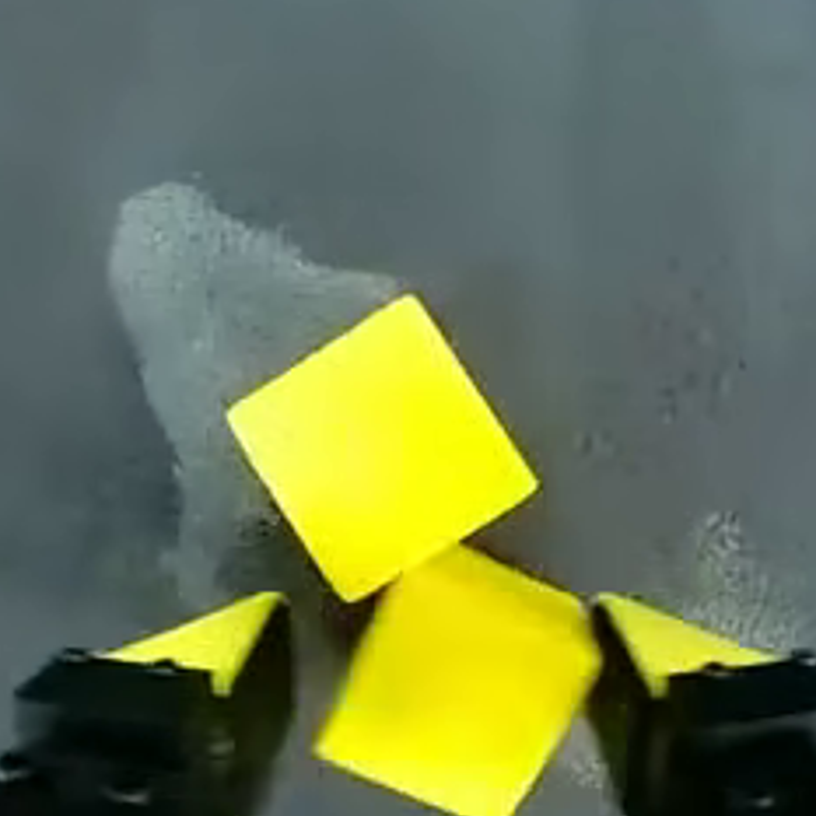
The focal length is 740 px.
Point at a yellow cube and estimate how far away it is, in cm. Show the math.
Position in the image: (376, 443)
Endpoints: (315, 351), (443, 548)
Span in pixels = sqrt((443 - 315)^2 + (548 - 351)^2) = 235 px
Physical span ≈ 3.0 cm
Distance = focal length * physical span / span in pixels = 740 * 3.0 / 235 = 9.4 cm
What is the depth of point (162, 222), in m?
0.127
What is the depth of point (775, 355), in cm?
12.0
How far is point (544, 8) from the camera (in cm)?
12.7
